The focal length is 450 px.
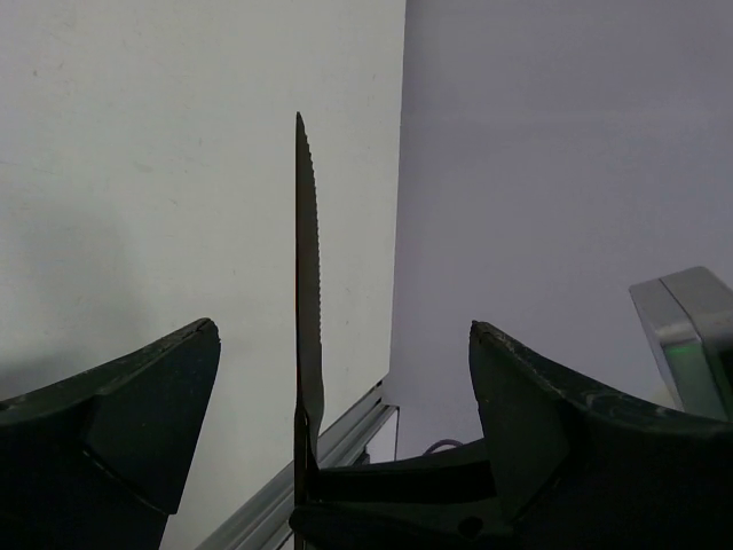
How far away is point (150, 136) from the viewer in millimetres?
209

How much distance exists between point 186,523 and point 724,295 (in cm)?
27.0

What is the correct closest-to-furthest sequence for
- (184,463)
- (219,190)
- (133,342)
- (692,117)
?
1. (184,463)
2. (133,342)
3. (219,190)
4. (692,117)

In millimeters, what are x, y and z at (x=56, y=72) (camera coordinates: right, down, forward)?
(-110, -76, 163)

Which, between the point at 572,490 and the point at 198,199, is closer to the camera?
the point at 572,490

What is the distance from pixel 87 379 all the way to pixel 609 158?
770 millimetres

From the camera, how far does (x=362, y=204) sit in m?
0.537

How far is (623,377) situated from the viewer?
2.220ft

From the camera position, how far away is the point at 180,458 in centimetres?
11.7

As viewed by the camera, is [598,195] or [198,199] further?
[598,195]

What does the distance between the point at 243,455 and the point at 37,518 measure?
0.252 metres

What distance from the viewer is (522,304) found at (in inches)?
28.36

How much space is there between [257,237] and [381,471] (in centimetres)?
18.0

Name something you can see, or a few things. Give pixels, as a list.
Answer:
- dark knife (307,264)

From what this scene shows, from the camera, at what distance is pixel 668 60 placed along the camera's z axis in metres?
0.665

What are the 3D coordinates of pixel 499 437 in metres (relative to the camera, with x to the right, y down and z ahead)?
(0.036, 0.040, 0.114)

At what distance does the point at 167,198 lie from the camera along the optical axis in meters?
0.222

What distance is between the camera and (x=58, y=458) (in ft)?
0.233
